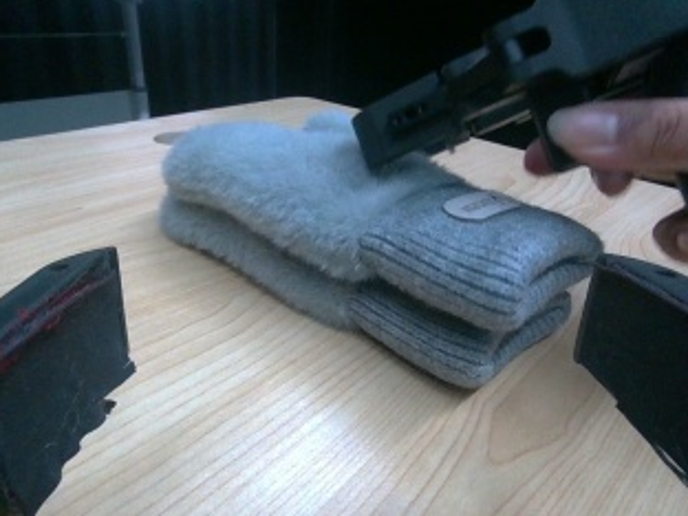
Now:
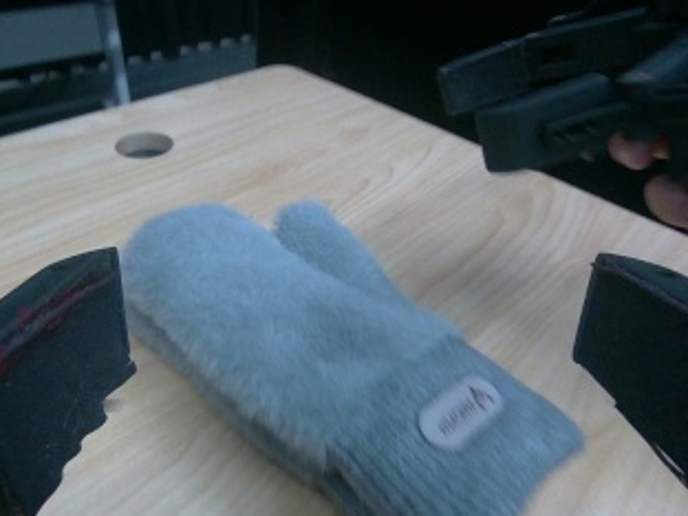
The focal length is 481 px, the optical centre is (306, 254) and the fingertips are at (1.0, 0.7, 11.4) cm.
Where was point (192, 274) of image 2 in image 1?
[230, 145]
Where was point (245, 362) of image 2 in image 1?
[282, 191]
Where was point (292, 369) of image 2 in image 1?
[325, 195]
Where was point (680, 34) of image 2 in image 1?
out of view
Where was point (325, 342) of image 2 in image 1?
[354, 176]
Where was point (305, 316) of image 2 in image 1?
[337, 157]
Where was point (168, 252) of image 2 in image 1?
[210, 140]
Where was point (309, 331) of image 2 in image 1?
[340, 167]
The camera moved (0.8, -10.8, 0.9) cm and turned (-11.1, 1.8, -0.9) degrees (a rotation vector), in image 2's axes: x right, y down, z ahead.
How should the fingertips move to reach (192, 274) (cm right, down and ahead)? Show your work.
Same point in image 1: (230, 145)
Lens distortion: small
With the camera's turn undone = (230, 145) rotated by (11.1, -1.8, 0.9) degrees = (211, 39)
Parallax in y = 39 - 274 = -235 px
Pixels from centre = 39 - 254 = -215 px
Depth = (focal length * move down - pixels from centre * move ahead) / parallax = (481 * (-10.8) - (-215) * 0.9) / (-235) = (-5194.8 - (-193.5)) / (-235) = -5001.3 / (-235) = 21.3 cm
Right of the camera = (x - centre x) * depth / focal length = (192 - 306) * 21.3 / 481 = -5.0 cm
Down from the camera = (y - centre y) * depth / focal length = (274 - 254) * 21.3 / 481 = 0.9 cm
From the fingertips = (right, down, depth) - fingertips = (-5.0, 0.9, 21.3) - (1.0, 0.7, 11.4) = (-6.0, 0.2, 9.9) cm
Between the fingers? no
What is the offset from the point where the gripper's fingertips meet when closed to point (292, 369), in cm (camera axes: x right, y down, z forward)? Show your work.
Same point in image 1: (325, 195)
Lens distortion: small
With the camera's turn undone = (325, 195) rotated by (11.1, -1.8, 0.9) degrees = (312, 97)
Parallax in y = 97 - 369 = -272 px
Pixels from centre = 97 - 254 = -157 px
Depth = (focal length * move down - pixels from centre * move ahead) / parallax = (481 * (-10.8) - (-157) * 0.9) / (-272) = (-5194.8 - (-141.3)) / (-272) = -5053.5 / (-272) = 18.6 cm
Right of the camera = (x - centre x) * depth / focal length = (292 - 306) * 18.6 / 481 = -0.5 cm
Down from the camera = (y - centre y) * depth / focal length = (369 - 254) * 18.6 / 481 = 4.4 cm
From the fingertips = (right, down, depth) - fingertips = (-0.5, 4.4, 18.6) - (1.0, 0.7, 11.4) = (-1.5, 3.7, 7.2) cm
Between the fingers? no
